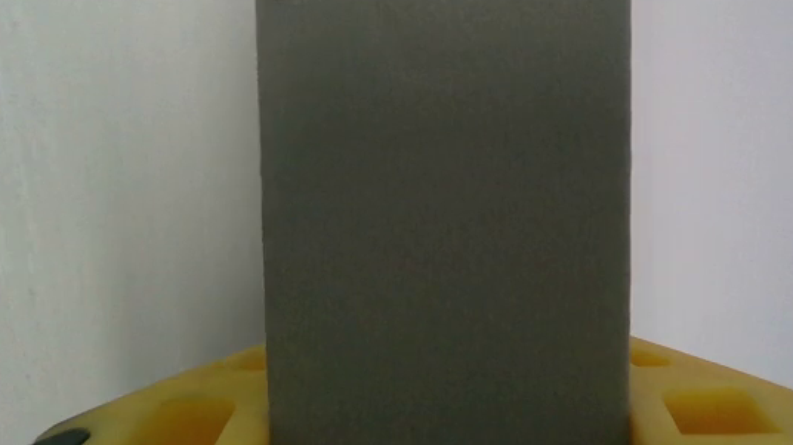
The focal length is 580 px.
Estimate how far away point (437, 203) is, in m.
0.064
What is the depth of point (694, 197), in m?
0.298
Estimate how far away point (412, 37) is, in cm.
6.2
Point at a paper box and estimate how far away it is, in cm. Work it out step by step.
Position in the image: (443, 189)
Edge pixels: (262, 204), (629, 198)
Size in the image = sqrt((629 - 262)**2 + (204 - 198)**2) = 367 px
Real size ~ 4.1 cm
Depth = focal length * real size / size in the image = 580 * 4.1 / 367 = 6.5 cm
